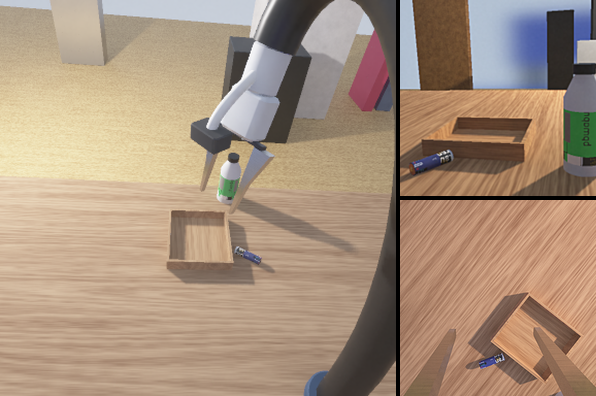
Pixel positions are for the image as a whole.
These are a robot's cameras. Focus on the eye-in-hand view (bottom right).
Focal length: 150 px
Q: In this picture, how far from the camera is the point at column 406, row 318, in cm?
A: 37.9 cm.
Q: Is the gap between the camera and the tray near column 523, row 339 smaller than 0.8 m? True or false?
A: True.
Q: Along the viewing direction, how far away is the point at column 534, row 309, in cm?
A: 39.6 cm.
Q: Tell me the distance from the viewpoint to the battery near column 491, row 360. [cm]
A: 38.2 cm.
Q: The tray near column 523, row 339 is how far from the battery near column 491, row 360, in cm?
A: 9.8 cm.
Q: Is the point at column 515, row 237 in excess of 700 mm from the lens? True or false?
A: False.
